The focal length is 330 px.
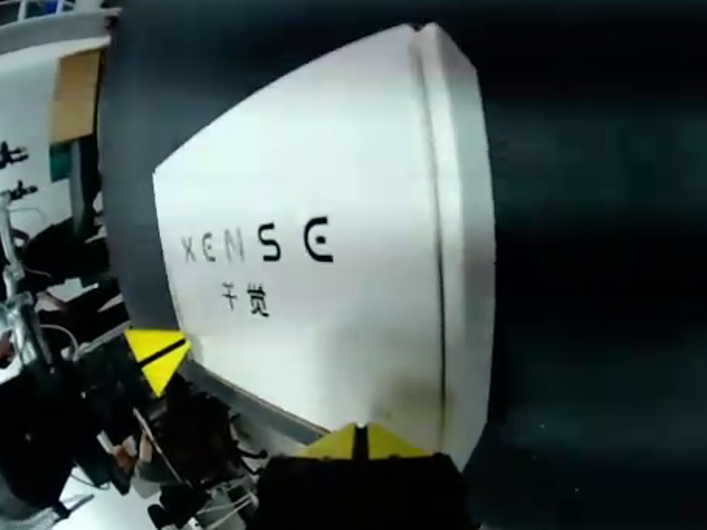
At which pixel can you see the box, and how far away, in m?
[320, 276], 0.110 m

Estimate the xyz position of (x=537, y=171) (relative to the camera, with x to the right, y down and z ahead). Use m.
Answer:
(0.061, -0.033, 0.094)

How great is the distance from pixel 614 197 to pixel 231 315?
175 mm

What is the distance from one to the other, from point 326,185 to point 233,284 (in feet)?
0.258

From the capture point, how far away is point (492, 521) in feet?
0.436

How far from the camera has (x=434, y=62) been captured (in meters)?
0.075

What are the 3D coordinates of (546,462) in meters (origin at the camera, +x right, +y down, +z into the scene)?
(0.089, 0.088, 0.109)

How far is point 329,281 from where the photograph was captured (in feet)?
0.355

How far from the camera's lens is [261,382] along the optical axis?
0.153 m

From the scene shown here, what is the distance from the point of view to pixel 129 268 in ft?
1.506

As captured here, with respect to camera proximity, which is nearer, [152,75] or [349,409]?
[349,409]

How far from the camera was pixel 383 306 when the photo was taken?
96 millimetres

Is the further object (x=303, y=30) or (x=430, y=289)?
(x=303, y=30)

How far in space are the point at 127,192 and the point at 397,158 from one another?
0.467 m

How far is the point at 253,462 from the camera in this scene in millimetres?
2382

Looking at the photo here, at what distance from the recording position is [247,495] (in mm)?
2666

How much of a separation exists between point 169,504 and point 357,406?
8.572 ft

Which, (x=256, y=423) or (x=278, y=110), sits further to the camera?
(x=256, y=423)
